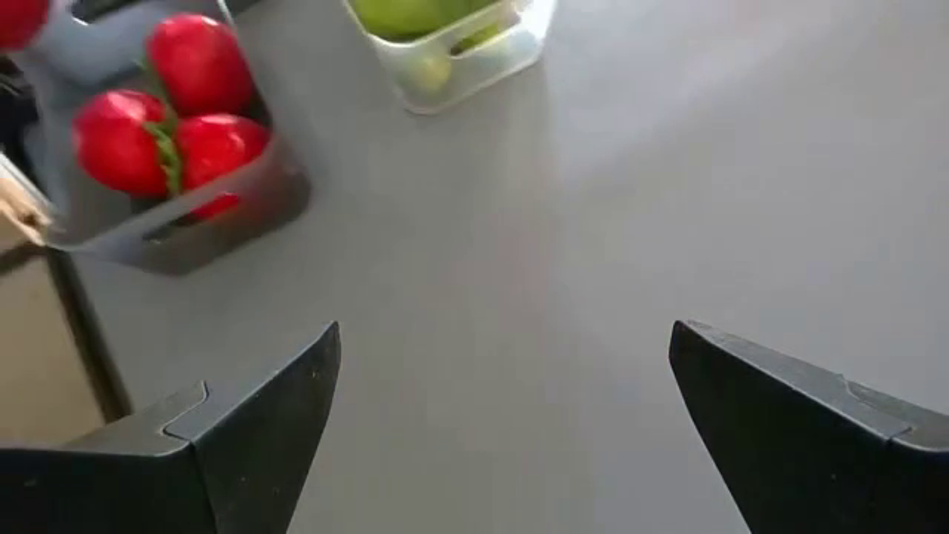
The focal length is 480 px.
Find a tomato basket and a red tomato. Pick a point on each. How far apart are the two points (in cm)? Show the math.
Tomato basket: at (80, 217), depth ~ 31.8 cm
Red tomato: at (196, 57), depth ~ 31.4 cm
Offset in the image plane ~ 13.2 cm
Depth offset = 31.8 - 31.4 = 0.4 cm
Straight-line distance = sqrt(offset in the image plane**2 + depth offset**2) = sqrt(13.2**2 + 0.4**2) = 13.2 cm
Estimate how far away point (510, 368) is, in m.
0.29
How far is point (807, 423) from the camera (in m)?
0.07
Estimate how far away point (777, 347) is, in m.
0.29
